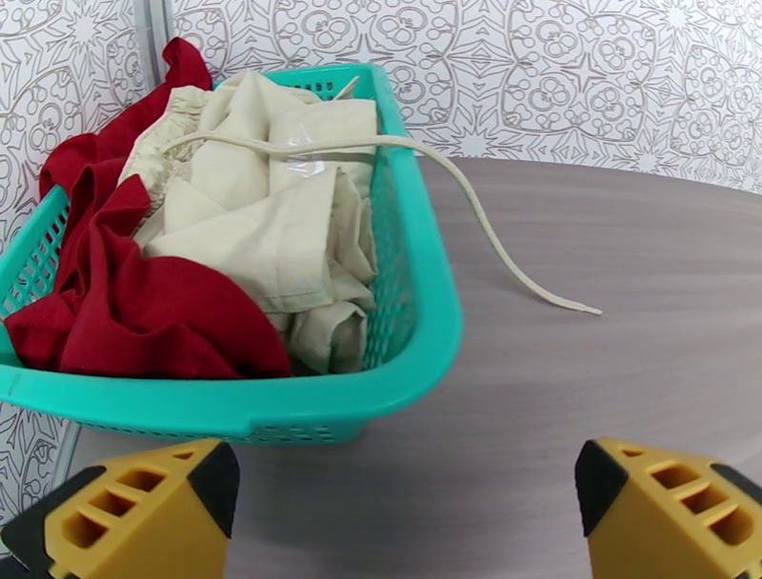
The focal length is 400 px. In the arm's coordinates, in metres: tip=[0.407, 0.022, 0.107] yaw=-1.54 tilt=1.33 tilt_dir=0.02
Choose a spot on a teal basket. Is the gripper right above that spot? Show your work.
Teal basket: pixel (429, 314)
Spot straight below the gripper: (392, 550)
Error right in the picture ≈ 0.011 m
Error up in the picture ≈ 0.056 m
Picture right, in the arm's axes = (cos(yaw), sin(yaw)) = (cos(-1.54), sin(-1.54)) = (0.031, -1.000)
Picture up, in the arm's axes = (-sin(yaw), cos(yaw)) = (1.000, 0.031)
Move = error right × picture right + error up × picture up = 0.011 × (0.031, -1.000) + 0.056 × (1.000, 0.031) = (0.056, -0.009) m
New position = tip + move = (0.407, 0.022) + (0.056, -0.009) = (0.463, 0.013) m
Length of the move = √(0.056² + (-0.009)²) = 0.057 m
Lined up (within 0.02 m)? 0.057 ≥ 0.02, so no
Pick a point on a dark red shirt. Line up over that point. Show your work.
Dark red shirt: pixel (144, 306)
Spot straight below the gripper: (392, 550)
Error right in the picture ≈ -0.099 m
Error up in the picture ≈ 0.061 m
Picture right, in the arm's axes = (cos(yaw), sin(yaw)) = (cos(-1.54), sin(-1.54)) = (0.031, -1.000)
Picture up, in the arm's axes = (-sin(yaw), cos(yaw)) = (1.000, 0.031)
Move = error right × picture right + error up × picture up = -0.099 × (0.031, -1.000) + 0.061 × (1.000, 0.031) = (0.058, 0.101) m
New position = tip + move = (0.407, 0.022) + (0.058, 0.101) = (0.465, 0.123) m
Length of the move = √(0.058² + 0.101²) = 0.116 m
Lined up already (within 0.02 m)? 0.116 ≥ 0.02, so no
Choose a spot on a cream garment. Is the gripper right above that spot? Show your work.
Cream garment: pixel (276, 218)
Spot straight below the gripper: (392, 550)
Error right in the picture ≈ -0.057 m
Error up in the picture ≈ 0.128 m
Picture right, in the arm's axes = (cos(yaw), sin(yaw)) = (cos(-1.54), sin(-1.54)) = (0.031, -1.000)
Picture up, in the arm's axes = (-sin(yaw), cos(yaw)) = (1.000, 0.031)
Move = error right × picture right + error up × picture up = -0.057 × (0.031, -1.000) + 0.128 × (1.000, 0.031) = (0.126, 0.061) m
New position = tip + move = (0.407, 0.022) + (0.126, 0.061) = (0.533, 0.083) m
Length of the move = √(0.126² + 0.061²) = 0.140 m
Lined up (within 0.02 m)? 0.140 ≥ 0.02, so no
